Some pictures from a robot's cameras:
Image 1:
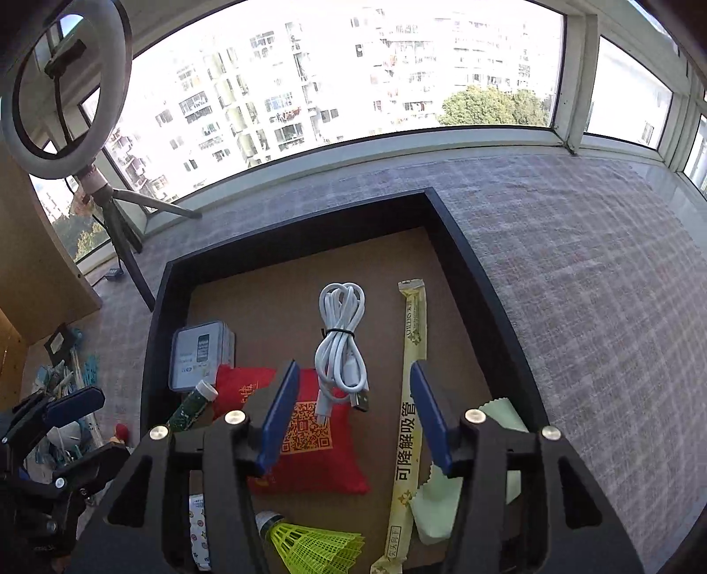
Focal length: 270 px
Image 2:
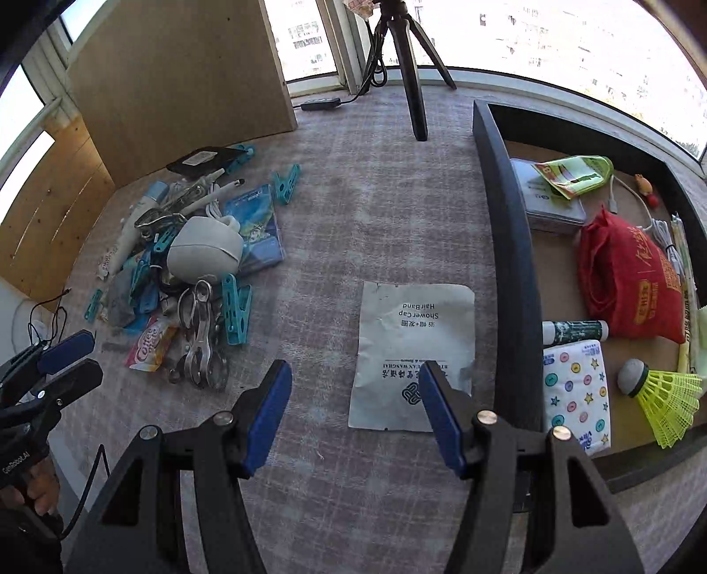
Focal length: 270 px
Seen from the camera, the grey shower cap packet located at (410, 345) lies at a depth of 16 cm.
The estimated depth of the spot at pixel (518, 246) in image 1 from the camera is 27 cm.
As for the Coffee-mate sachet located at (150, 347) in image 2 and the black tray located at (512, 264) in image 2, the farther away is the Coffee-mate sachet.
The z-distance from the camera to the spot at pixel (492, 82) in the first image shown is 32 cm.
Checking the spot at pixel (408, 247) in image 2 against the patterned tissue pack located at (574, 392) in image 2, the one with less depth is the patterned tissue pack located at (574, 392) in image 2.
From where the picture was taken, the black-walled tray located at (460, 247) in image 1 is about 22 cm away.
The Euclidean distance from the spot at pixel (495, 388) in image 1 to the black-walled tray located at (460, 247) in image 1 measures 12 cm.
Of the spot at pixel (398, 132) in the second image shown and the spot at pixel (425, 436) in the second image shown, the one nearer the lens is the spot at pixel (425, 436) in the second image shown.
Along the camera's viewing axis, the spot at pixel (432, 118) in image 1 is 38 cm out.
